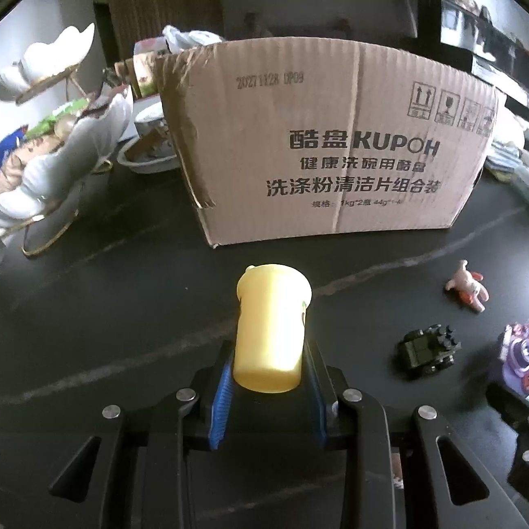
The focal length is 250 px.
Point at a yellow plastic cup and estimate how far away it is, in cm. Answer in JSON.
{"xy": [273, 294], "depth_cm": 11.8}
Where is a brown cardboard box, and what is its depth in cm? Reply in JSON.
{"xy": [296, 136], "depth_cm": 12.4}
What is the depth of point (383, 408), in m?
0.065
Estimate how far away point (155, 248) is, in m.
0.211
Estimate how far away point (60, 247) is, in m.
0.237
